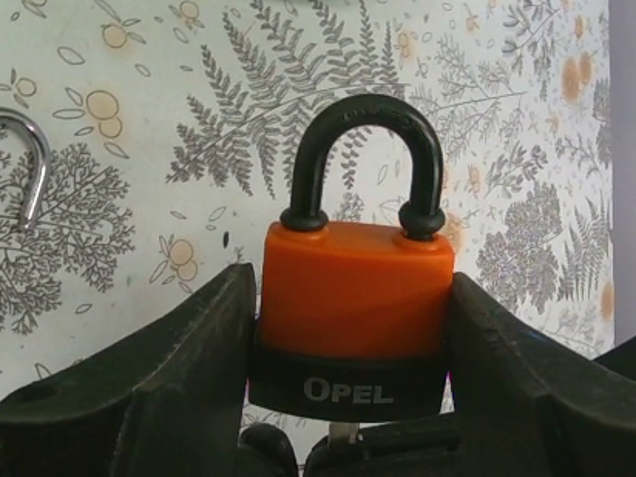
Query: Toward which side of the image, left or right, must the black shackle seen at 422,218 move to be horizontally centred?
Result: left
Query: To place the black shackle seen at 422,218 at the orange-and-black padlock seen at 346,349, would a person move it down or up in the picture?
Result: down
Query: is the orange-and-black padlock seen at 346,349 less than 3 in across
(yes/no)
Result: yes
